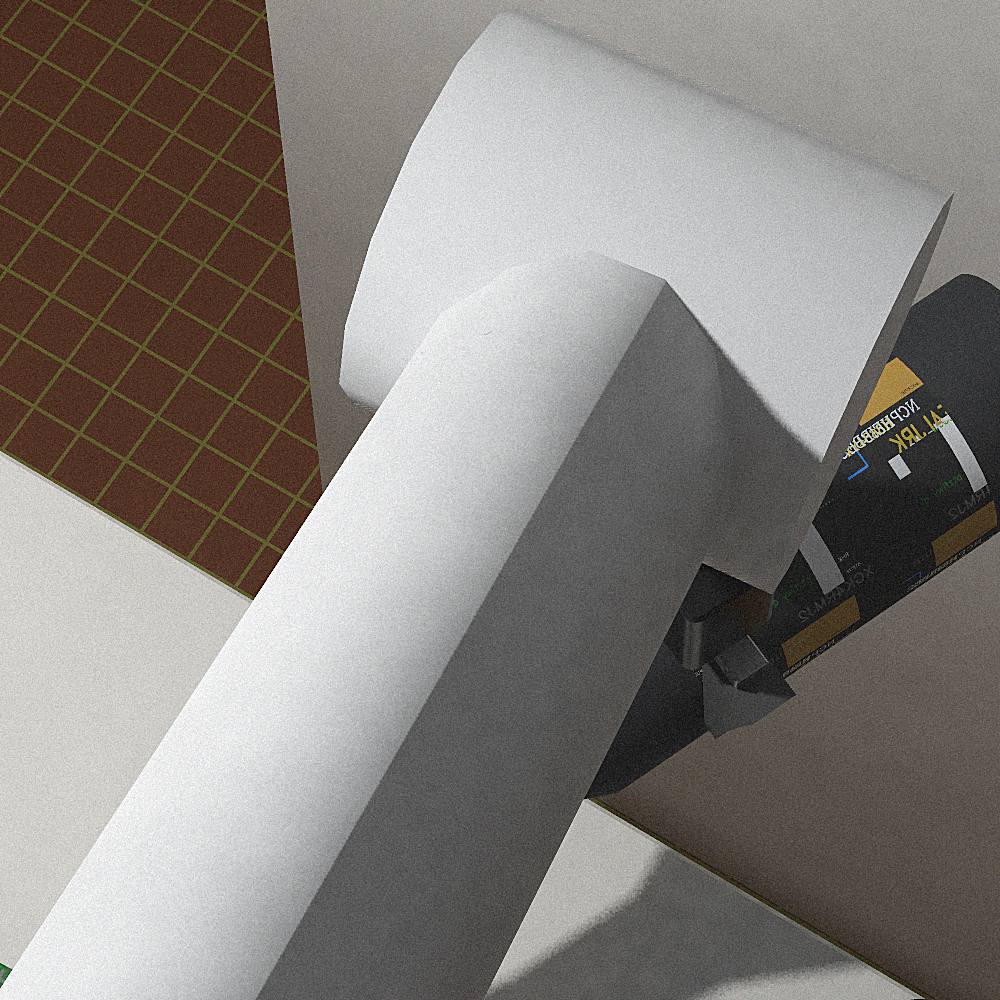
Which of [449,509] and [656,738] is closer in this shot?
[449,509]

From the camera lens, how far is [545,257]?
1.865ft

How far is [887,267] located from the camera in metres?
0.564

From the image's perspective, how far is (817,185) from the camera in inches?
22.65

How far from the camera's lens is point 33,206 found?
1989mm

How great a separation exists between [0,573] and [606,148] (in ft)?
1.601

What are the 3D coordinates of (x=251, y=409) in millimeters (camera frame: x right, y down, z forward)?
(-176, -64, 1932)

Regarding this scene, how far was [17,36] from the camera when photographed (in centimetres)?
204.1

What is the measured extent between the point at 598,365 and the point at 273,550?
4.466 feet

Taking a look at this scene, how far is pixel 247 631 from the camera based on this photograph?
508 millimetres

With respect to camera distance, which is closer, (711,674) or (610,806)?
(711,674)

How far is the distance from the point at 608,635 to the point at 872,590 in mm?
341

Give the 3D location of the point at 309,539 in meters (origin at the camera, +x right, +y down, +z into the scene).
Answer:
(-0.036, 0.008, 0.524)

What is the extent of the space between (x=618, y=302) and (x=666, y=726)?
11.78 inches

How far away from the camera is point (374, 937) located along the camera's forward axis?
45.6 cm

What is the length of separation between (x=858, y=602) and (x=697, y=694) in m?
0.059

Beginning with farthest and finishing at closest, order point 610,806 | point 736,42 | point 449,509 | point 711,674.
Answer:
point 610,806 > point 736,42 > point 711,674 > point 449,509

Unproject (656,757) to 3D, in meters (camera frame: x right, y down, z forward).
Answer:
(0.048, 0.080, 0.844)

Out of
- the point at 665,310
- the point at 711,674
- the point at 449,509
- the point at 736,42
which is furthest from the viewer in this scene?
the point at 736,42

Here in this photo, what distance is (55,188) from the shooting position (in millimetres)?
1994

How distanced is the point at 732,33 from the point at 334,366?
0.521m

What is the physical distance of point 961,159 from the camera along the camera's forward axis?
0.918 m
